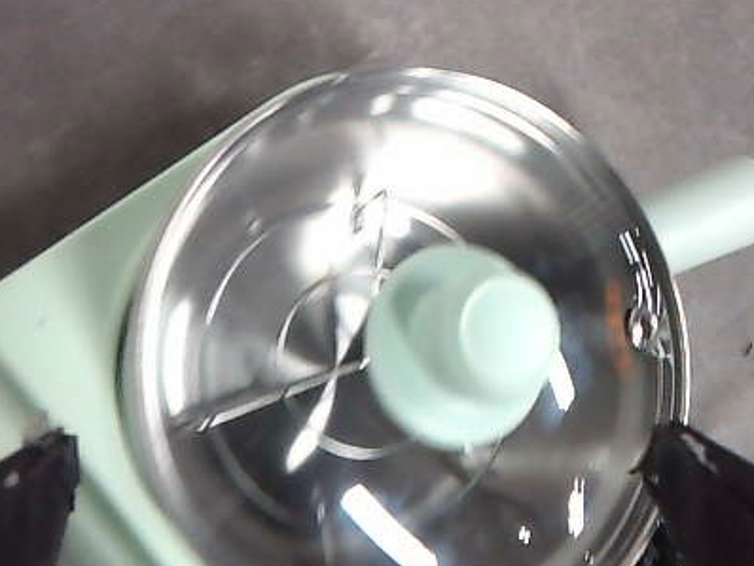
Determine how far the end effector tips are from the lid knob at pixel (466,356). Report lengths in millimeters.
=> 69
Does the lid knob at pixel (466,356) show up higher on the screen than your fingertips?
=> yes
